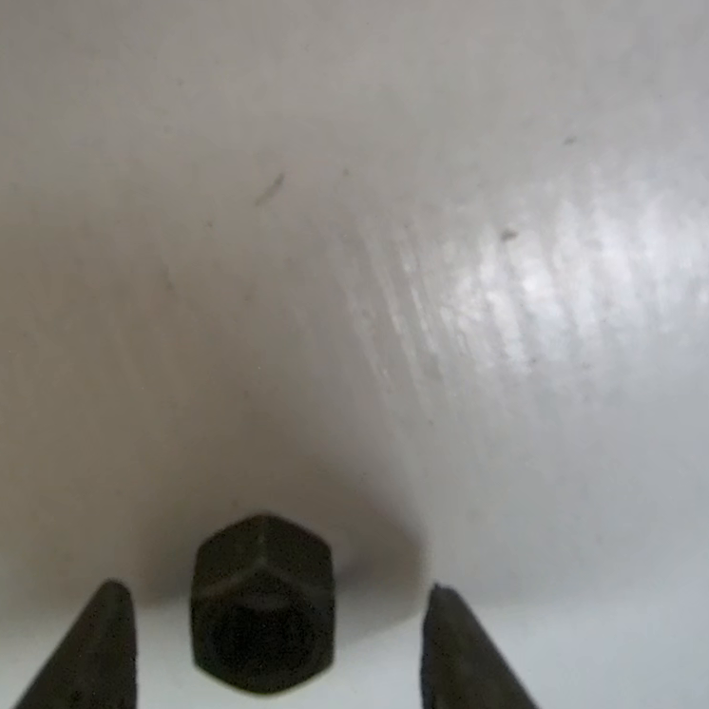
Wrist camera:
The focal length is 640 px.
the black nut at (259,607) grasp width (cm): 2.0
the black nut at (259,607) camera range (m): 0.089
